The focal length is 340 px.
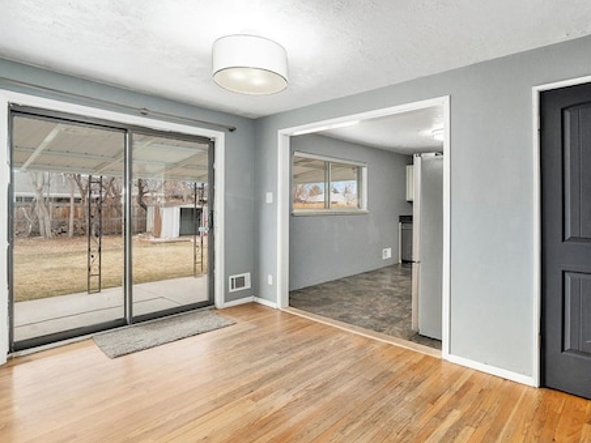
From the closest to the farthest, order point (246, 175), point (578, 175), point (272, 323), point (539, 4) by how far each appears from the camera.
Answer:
point (539, 4)
point (578, 175)
point (272, 323)
point (246, 175)

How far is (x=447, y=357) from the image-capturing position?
2.80 metres

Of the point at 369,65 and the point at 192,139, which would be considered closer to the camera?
the point at 369,65

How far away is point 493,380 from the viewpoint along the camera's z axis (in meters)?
2.45

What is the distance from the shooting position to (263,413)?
7.39 feet

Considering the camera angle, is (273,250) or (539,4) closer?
(539,4)

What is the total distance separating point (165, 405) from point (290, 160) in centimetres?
353

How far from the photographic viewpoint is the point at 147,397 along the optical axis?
255cm

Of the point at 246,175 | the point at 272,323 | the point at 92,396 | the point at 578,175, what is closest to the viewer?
the point at 578,175

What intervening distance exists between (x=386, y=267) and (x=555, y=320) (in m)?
4.76

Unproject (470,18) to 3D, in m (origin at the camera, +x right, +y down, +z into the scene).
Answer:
(1.12, -1.30, 1.97)

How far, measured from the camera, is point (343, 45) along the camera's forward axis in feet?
8.10

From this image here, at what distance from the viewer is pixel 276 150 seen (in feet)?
14.8

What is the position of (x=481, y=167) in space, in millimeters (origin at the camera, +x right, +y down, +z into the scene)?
(1543, -443, 2566)

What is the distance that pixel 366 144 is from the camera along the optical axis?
6322 mm

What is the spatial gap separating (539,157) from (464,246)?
895 millimetres

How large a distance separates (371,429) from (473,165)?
6.82 ft

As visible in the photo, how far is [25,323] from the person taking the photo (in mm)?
3827

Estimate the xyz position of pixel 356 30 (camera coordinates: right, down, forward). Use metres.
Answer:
(0.43, -1.32, 2.24)

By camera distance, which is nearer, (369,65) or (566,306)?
(566,306)

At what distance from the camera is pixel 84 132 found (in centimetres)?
372

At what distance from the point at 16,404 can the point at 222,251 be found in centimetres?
234

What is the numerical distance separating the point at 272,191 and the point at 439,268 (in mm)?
2379
